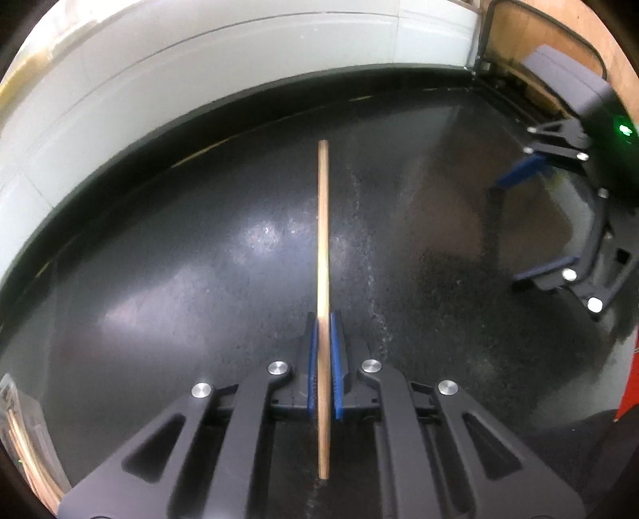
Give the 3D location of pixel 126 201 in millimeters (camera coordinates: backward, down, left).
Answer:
(-193, -61, 202)

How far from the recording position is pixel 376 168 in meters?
0.21

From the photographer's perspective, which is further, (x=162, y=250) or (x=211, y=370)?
(x=162, y=250)

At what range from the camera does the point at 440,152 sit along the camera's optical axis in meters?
0.23

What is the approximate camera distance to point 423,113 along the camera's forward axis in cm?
27.5

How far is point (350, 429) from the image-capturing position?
11.5cm

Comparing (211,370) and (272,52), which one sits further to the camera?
(272,52)

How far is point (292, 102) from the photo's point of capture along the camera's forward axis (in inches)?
8.73

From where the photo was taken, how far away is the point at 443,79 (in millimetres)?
281

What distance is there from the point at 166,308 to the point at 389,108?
1.101ft

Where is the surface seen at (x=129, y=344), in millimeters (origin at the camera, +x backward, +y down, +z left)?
(-134, 63, 141)

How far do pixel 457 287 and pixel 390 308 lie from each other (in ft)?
0.18

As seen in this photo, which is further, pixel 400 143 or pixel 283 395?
pixel 400 143

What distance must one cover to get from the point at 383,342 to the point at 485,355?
77 millimetres

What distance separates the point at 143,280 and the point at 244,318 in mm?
95

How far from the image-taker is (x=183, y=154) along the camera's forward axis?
0.20 m

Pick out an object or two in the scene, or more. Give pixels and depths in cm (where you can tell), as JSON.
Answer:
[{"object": "wooden stick", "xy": [323, 223]}, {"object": "dark countertop", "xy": [179, 279], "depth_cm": 15.9}, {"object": "pale wall", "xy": [199, 60]}]

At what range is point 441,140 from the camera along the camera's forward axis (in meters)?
0.24
